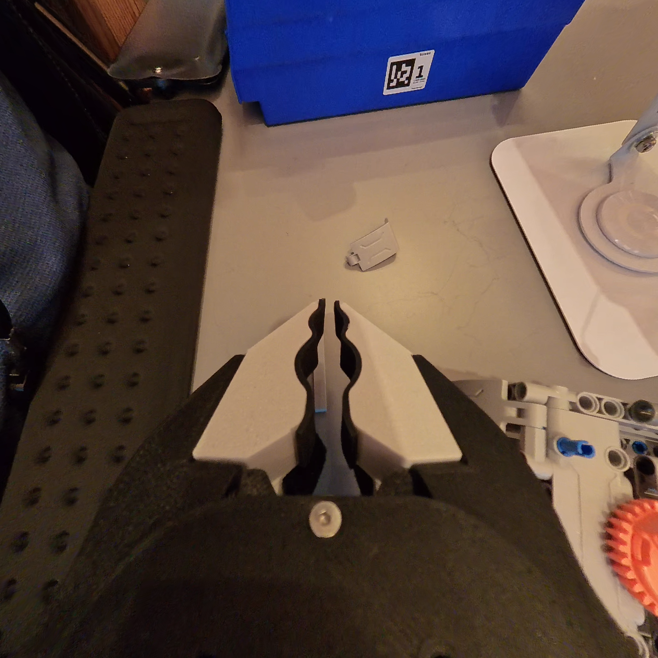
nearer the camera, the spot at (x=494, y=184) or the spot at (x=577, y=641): The spot at (x=577, y=641)
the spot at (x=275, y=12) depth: 19 cm
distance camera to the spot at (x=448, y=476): 6 cm
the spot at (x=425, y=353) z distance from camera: 20 cm
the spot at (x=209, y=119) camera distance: 26 cm
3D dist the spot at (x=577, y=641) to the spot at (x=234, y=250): 25 cm
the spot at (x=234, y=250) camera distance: 23 cm
